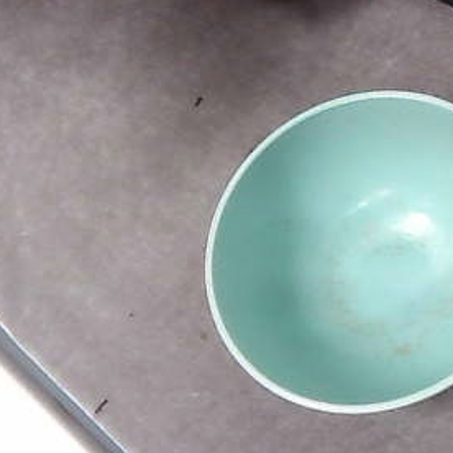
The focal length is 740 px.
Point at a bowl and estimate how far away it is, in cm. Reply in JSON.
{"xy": [371, 248], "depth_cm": 31.5}
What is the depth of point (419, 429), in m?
0.29
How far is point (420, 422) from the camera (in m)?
0.29
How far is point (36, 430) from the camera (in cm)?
35.5
